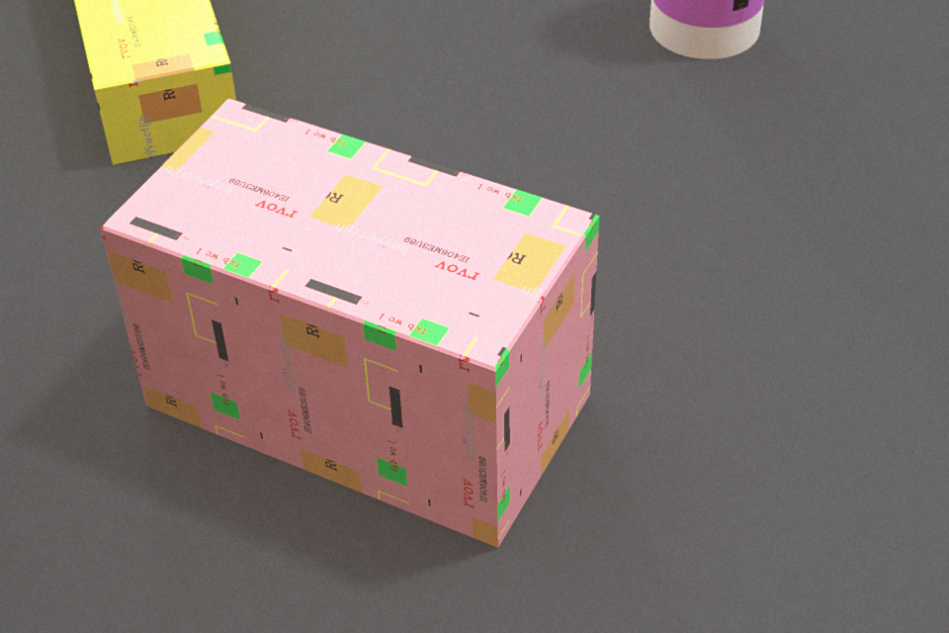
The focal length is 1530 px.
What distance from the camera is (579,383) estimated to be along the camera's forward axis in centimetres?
46.9

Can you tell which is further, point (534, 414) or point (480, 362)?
point (534, 414)

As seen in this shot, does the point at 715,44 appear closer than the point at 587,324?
No

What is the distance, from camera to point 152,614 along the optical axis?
1.417 ft

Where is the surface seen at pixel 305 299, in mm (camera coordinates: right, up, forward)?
(-45, 5, 409)

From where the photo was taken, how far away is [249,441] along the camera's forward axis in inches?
18.52

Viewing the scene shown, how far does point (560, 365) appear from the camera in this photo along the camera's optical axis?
443 mm

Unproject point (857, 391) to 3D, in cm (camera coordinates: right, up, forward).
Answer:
(12.2, -2.4, 48.5)

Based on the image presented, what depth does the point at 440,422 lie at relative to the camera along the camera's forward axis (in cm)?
41.6

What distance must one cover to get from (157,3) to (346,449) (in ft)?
0.728

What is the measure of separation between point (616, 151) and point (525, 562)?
0.188 meters

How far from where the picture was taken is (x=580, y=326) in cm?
45.0

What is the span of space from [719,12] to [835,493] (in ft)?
0.718

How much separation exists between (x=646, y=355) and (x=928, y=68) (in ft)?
0.642

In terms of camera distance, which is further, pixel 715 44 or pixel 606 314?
pixel 715 44

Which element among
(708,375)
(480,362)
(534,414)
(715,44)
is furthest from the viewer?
(715,44)

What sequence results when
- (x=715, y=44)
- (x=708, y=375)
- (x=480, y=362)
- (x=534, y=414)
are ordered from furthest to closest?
(x=715, y=44)
(x=708, y=375)
(x=534, y=414)
(x=480, y=362)

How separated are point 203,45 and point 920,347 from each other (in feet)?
0.905

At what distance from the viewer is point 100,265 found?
53.2 centimetres

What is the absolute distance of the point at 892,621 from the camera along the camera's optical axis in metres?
0.426

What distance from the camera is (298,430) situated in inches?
17.84

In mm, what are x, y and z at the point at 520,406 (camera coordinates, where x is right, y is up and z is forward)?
(13, -25, 420)

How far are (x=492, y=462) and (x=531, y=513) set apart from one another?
0.043 metres
